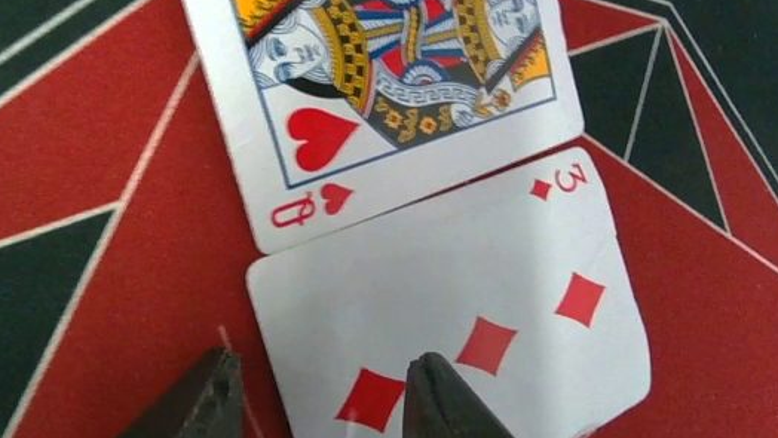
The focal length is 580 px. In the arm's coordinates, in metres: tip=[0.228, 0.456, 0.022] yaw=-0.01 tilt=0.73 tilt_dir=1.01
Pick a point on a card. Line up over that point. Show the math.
Card: at (496, 279)
Spot straight below the gripper: (311, 366)
Offset right in the image ≈ 0.041 m
Offset up in the image ≈ 0.014 m
Image right, in the arm's axes = (cos(yaw), sin(yaw)) = (cos(-0.01), sin(-0.01)) = (1.000, -0.010)
Image up, in the arm's axes = (-sin(yaw), cos(yaw)) = (0.010, 1.000)
Move = offset right × image right + offset up × image up = 0.041 × (1.000, -0.010) + 0.014 × (0.010, 1.000) = (0.041, 0.014) m
Target = tip + move = (0.228, 0.456) + (0.041, 0.014) = (0.269, 0.470) m
Distance to move = √(0.041² + 0.014²) = 0.043 m
Lined up to begin with (within 0.02 m)? 0.043 ≥ 0.02, so no
